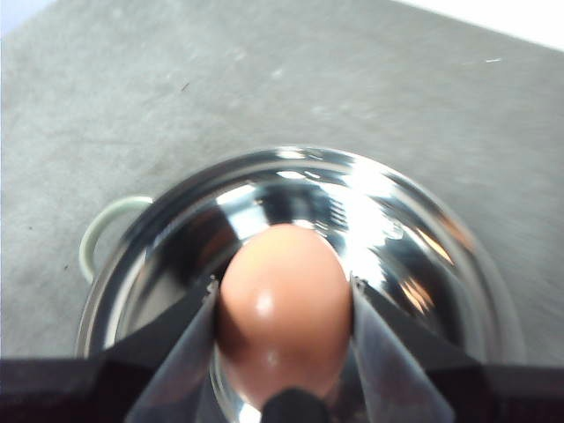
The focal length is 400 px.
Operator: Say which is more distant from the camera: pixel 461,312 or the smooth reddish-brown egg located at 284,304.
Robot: pixel 461,312
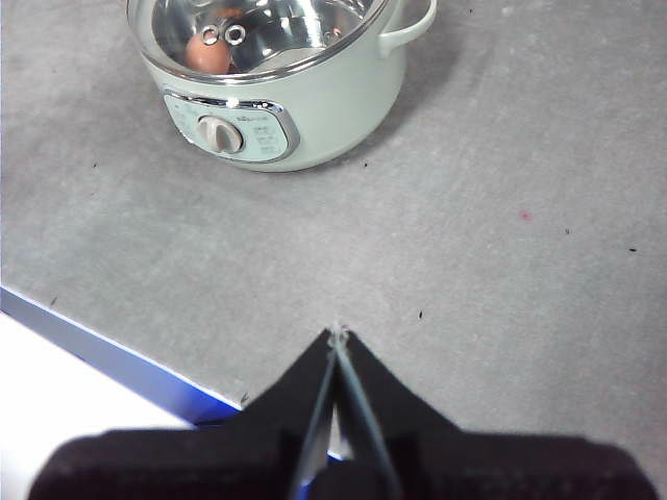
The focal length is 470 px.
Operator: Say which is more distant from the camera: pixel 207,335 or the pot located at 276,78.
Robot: pixel 207,335
